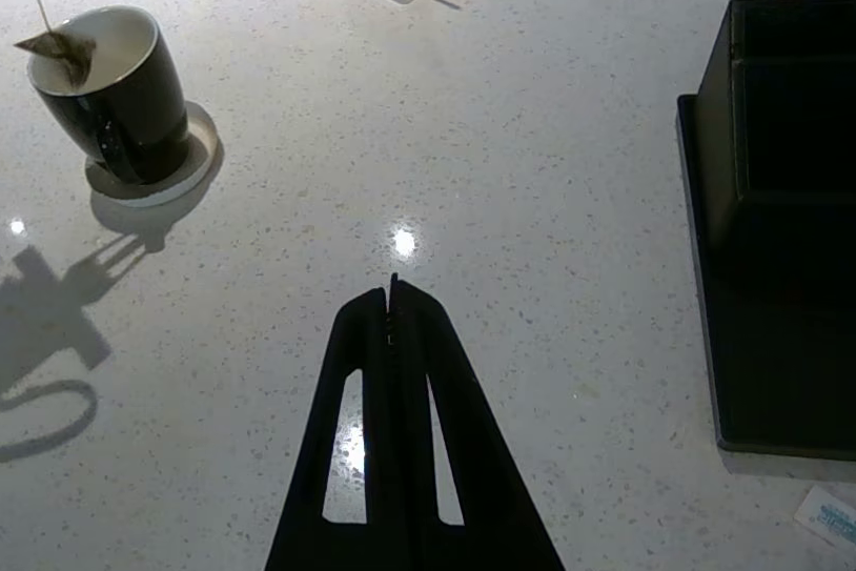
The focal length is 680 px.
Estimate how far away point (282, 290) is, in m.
0.42
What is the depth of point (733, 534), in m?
0.31
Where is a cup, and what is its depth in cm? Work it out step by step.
Position in the image: (123, 113)
Edge pixels: (78, 15), (147, 183)
Size in the image = sqrt((147 - 78)**2 + (183 - 15)**2) = 182 px
Physical size ~ 11.8 cm
Distance from the camera = focal length * physical size / size in the image = 680 * 11.8 / 182 = 44.1 cm
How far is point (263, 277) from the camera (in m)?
0.43
